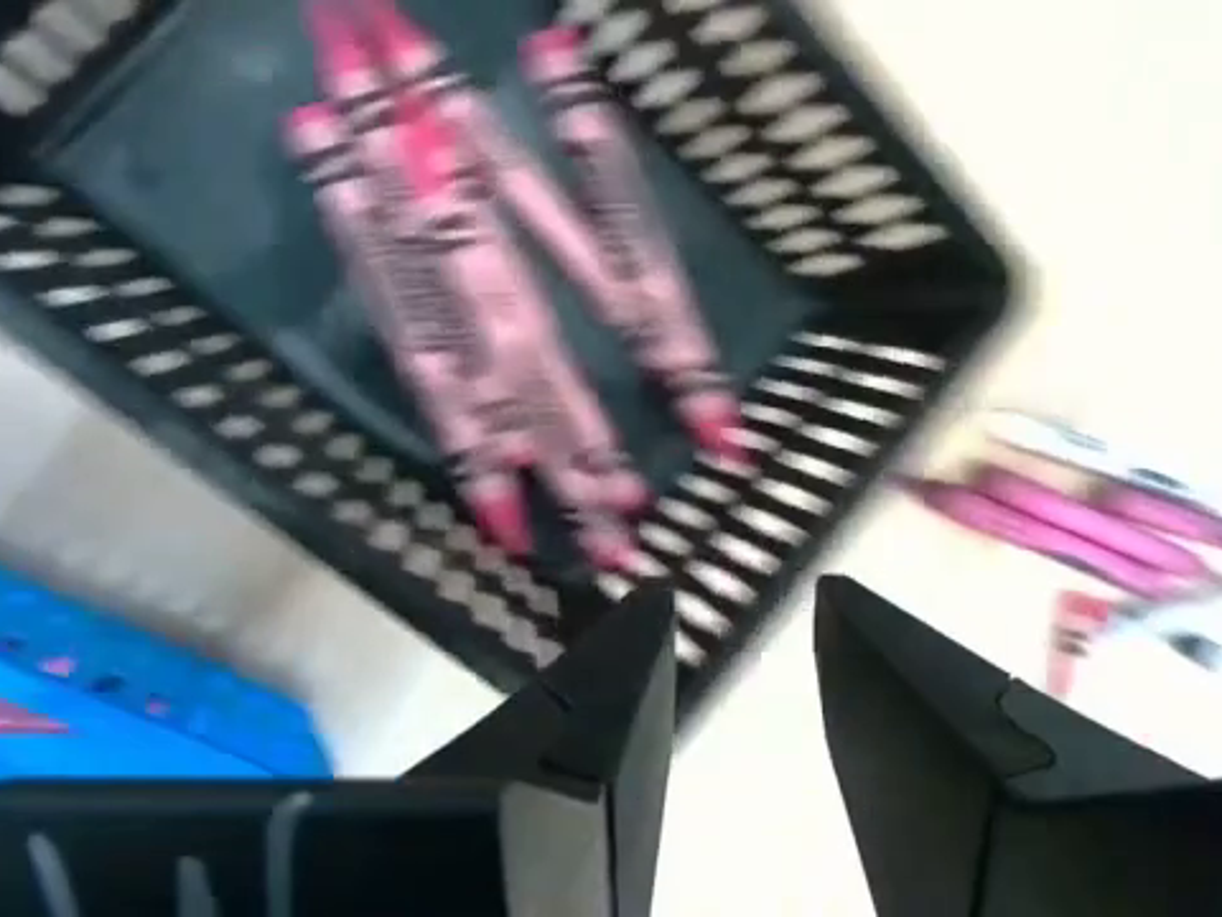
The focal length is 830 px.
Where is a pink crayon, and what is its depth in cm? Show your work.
Pixel: (434, 342)
Opposite edges: (313, 104), (526, 522)
Size in pixels = sqrt((526 - 313)**2 + (522 - 104)**2) = 469 px
Actual size ~ 8.8 cm
Depth = focal length * actual size / size in pixels = 830 * 8.8 / 469 = 15.6 cm
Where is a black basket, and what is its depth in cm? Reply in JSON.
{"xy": [87, 189], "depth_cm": 14.2}
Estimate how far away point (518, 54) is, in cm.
16.1
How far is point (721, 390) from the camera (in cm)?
17.2
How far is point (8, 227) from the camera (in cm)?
11.6
